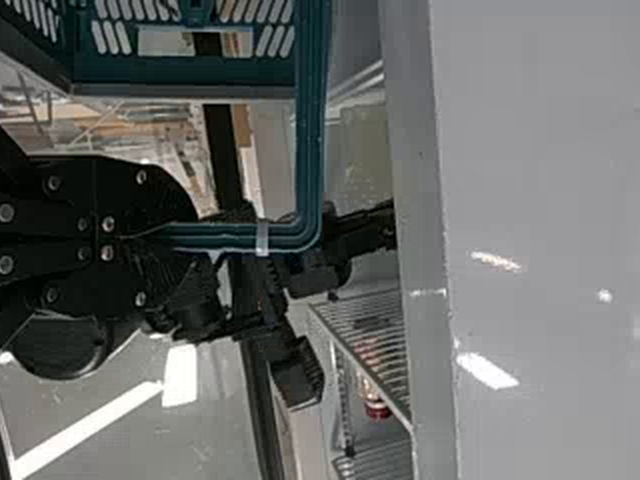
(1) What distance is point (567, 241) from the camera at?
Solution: 182 mm.
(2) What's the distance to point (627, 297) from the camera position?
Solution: 192 mm.
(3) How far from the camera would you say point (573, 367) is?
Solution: 193 mm.
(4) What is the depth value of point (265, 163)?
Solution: 758 mm.
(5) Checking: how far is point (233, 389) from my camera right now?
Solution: 826 mm.
